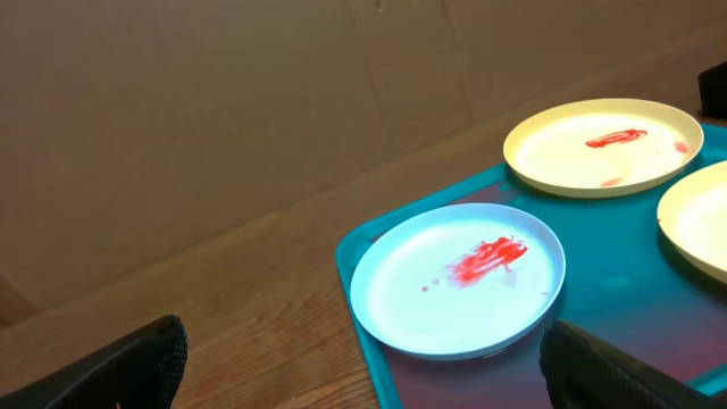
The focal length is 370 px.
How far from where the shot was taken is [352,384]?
28.5 centimetres

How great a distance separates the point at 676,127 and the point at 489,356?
334 mm

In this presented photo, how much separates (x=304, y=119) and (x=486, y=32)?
0.325 meters

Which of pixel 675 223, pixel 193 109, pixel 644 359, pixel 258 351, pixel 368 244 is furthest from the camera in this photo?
pixel 193 109

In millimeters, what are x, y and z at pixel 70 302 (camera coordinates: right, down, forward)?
(-479, 157, 594)

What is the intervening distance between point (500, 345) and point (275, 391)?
18.5 centimetres

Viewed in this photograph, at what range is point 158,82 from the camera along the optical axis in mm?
514

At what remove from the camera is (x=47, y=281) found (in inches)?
23.02

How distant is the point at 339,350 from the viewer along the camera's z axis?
0.320 meters

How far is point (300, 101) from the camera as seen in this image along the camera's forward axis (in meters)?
0.567

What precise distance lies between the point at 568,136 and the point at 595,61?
312mm

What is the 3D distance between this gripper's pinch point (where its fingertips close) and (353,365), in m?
0.227

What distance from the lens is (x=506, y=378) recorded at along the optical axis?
24.5 cm

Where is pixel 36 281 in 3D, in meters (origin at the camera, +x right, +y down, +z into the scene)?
(-0.523, 0.119, 0.581)

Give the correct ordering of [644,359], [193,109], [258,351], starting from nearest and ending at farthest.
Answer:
[644,359], [258,351], [193,109]

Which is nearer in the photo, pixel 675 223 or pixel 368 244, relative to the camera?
pixel 675 223

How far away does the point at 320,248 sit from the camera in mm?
473

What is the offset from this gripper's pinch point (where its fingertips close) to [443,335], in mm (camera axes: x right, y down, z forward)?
(63, 68, 194)

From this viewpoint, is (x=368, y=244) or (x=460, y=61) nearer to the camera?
(x=368, y=244)

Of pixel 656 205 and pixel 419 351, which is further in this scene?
pixel 656 205

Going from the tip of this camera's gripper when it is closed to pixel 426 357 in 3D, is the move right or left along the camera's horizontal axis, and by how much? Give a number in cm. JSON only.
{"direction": "right", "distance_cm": 4.7}

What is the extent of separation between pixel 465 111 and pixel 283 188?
1.102 ft

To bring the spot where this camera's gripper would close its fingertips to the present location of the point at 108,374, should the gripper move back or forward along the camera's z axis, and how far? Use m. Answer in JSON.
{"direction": "back", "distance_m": 0.028}

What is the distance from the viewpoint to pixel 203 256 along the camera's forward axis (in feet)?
1.867

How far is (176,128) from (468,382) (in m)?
0.512

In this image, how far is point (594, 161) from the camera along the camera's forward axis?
0.401 metres

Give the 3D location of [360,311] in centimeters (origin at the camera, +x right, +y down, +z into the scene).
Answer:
(-0.4, 9.3, 32.4)
